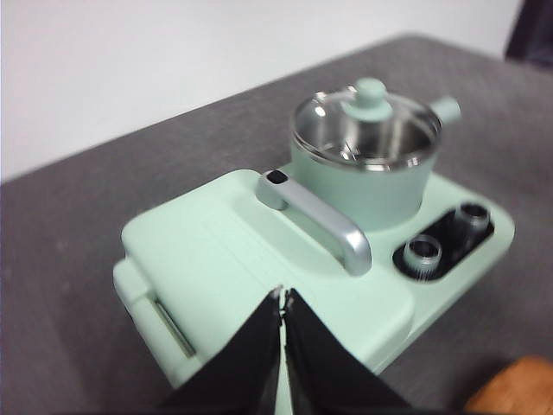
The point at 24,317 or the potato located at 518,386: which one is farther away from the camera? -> Looks like the point at 24,317.
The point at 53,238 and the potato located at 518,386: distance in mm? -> Just about 527 millimeters.
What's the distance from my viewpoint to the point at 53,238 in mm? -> It's roughly 508 millimeters from the lens.
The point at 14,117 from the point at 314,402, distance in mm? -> Approximately 655 millimeters.
